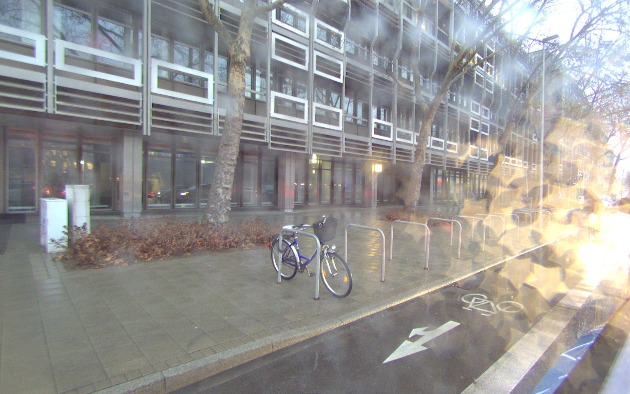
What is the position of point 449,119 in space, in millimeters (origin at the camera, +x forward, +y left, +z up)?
(26100, -11089, 5668)

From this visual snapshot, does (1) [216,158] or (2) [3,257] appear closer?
(2) [3,257]

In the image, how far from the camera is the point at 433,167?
26982 millimetres

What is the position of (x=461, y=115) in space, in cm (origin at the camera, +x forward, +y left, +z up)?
(2804, -1298, 644)

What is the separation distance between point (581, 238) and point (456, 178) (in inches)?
618

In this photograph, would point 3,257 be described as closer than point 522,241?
Yes

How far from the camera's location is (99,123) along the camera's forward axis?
10879 mm

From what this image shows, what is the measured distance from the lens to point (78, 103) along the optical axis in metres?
9.70

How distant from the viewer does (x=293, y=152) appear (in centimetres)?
1714

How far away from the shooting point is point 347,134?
18.0 m

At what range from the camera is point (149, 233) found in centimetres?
659

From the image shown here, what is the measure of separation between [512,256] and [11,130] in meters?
16.6

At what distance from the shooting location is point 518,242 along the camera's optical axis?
985cm

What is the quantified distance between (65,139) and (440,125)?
25843 mm

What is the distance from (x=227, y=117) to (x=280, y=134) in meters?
7.50

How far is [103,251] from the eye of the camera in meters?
6.31

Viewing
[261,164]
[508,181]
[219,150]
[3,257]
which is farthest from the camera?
[508,181]

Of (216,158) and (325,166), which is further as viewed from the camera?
(325,166)

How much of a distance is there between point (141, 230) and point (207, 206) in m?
1.65

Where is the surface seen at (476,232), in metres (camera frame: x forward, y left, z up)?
(11.82, -6.00, -1.37)

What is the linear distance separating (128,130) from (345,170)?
15.3 metres

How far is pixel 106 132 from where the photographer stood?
12.9 meters

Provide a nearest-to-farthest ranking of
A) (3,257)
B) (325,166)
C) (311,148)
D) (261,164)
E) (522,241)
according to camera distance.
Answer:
(3,257) → (522,241) → (311,148) → (261,164) → (325,166)
